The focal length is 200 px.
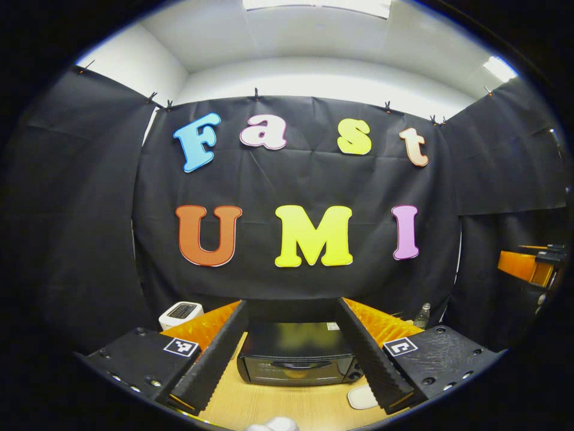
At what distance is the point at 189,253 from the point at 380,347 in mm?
815

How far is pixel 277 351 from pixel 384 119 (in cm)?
124.5

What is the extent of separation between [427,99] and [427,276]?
1.44 meters

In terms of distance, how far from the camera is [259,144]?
0.82m

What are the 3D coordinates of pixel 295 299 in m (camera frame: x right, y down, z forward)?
(0.030, 0.383, 0.705)

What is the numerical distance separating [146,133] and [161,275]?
2.730 feet

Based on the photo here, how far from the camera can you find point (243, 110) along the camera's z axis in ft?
2.78

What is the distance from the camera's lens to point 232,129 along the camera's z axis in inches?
32.47

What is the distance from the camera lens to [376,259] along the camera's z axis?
74.4cm

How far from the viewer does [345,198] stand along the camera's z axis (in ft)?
2.63

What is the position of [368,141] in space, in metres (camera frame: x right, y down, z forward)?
(0.404, -0.423, 0.828)

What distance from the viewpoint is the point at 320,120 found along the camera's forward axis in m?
0.84

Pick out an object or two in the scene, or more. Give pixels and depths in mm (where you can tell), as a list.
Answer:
- electric oven (297, 361): 313 mm
- wooden table (297, 402)

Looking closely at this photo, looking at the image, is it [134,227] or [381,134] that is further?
[381,134]

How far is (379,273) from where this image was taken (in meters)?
0.74

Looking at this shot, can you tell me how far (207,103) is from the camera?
2.771 feet

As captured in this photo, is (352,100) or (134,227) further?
(352,100)
